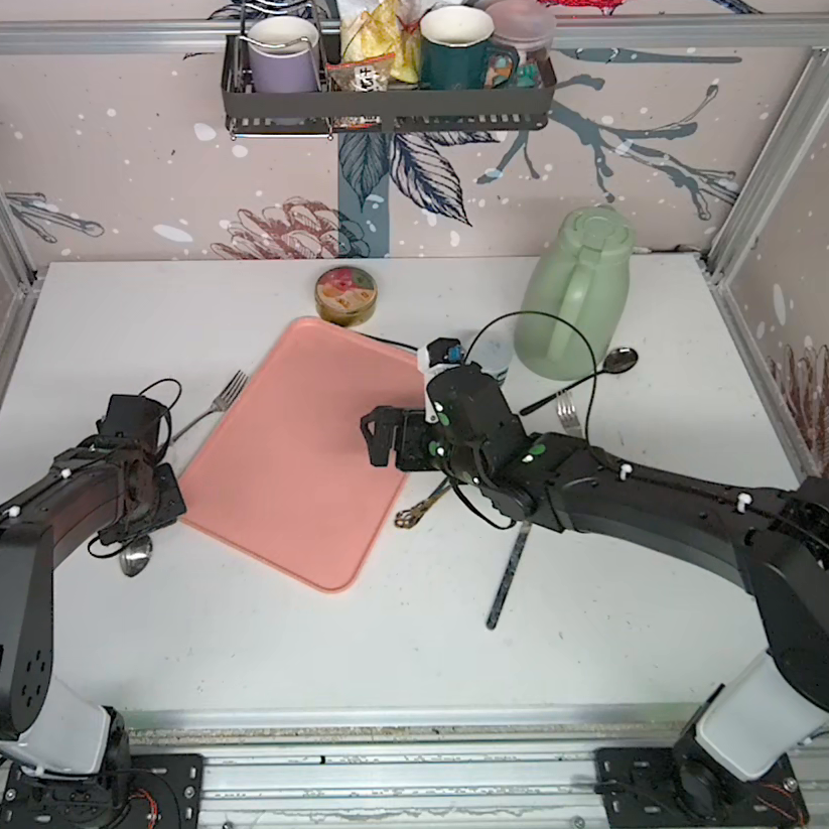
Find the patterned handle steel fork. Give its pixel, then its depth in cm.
(500, 593), 87.4 cm
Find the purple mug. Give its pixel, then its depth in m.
(283, 53), 0.821 m
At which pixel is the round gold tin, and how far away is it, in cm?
(347, 295), 115.2 cm
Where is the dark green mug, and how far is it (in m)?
(459, 47), 0.809 m
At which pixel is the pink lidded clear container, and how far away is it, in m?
(531, 34), 0.851 m
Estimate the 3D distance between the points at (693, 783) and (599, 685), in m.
0.170
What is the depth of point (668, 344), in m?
1.132
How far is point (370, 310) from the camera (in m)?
1.154
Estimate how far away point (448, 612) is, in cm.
86.5
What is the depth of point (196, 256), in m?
1.267
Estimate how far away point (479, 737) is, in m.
0.804
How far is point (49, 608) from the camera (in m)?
0.490
